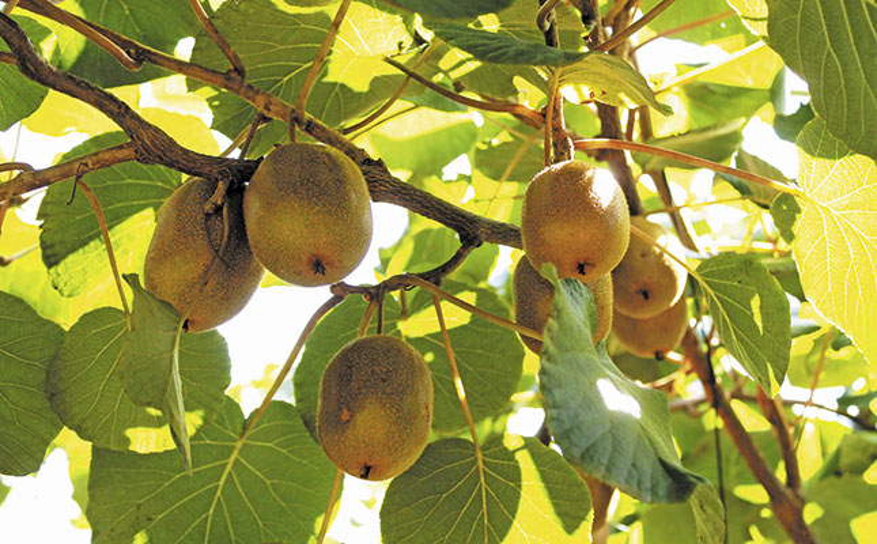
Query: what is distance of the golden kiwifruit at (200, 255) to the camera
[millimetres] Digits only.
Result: 591
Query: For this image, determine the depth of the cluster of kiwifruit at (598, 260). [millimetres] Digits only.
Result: 590
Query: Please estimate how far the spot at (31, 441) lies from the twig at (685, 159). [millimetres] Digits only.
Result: 334
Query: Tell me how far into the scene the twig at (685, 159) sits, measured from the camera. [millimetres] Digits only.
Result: 659
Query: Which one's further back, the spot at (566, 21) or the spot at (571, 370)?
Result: spot at (566, 21)
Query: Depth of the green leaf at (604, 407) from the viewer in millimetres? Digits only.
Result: 514
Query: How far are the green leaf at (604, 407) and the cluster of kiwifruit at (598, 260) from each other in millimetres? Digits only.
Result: 94
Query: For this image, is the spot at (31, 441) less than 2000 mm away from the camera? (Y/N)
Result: Y
